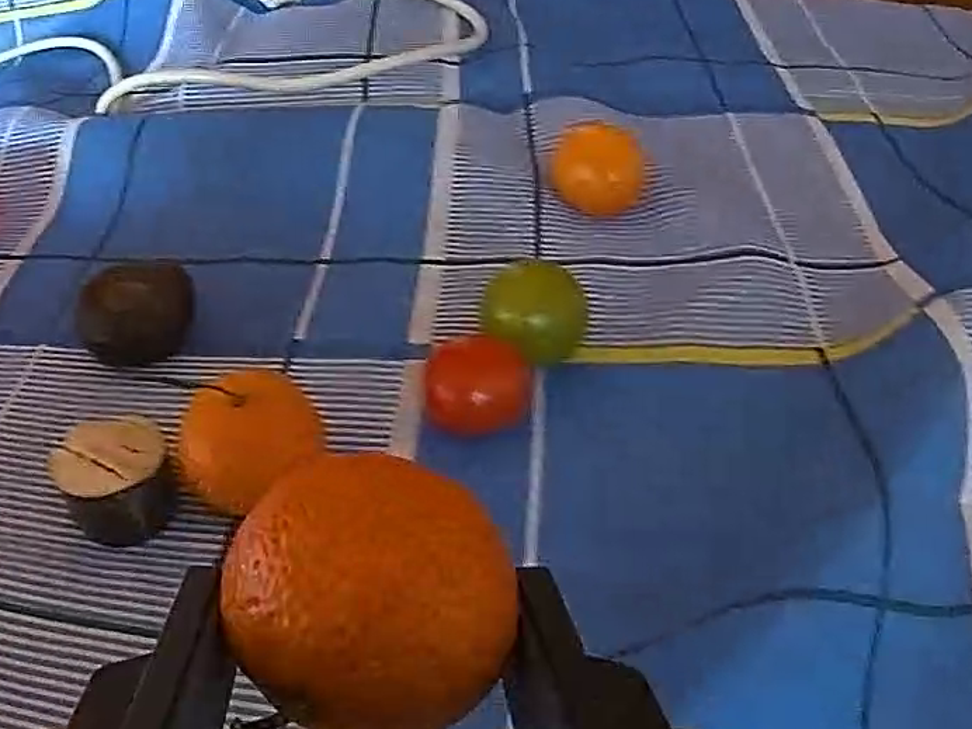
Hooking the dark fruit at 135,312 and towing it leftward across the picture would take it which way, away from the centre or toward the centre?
away from the centre
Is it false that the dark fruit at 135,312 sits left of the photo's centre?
no
